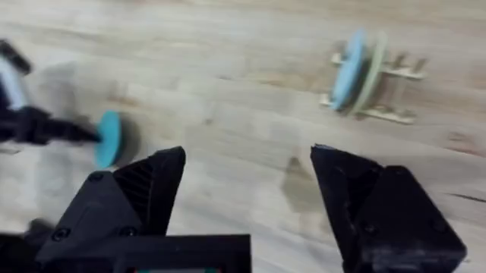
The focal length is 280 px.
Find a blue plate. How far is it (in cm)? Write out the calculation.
Pixel: (348, 74)
Opposite edges: (336, 110), (362, 30)
Span in the image = sqrt((362 - 336)^2 + (110 - 30)^2) = 84 px
Real span ≈ 10.5 cm
Depth = focal length * real span / span in the image = 280 * 10.5 / 84 = 35.0 cm
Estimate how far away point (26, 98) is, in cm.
50.7
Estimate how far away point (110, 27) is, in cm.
60.4
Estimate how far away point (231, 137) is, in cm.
48.7
